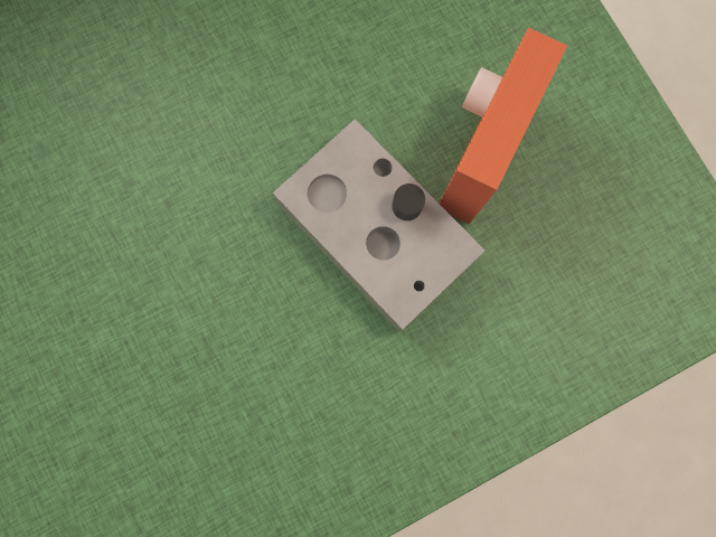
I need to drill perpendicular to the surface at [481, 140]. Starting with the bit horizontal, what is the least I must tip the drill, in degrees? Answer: 90°
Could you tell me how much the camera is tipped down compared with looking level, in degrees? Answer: 81°
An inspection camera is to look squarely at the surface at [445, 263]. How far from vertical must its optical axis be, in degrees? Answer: 0°
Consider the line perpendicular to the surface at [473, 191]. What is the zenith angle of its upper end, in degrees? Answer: 90°
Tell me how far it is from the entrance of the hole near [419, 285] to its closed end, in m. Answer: 0.022 m
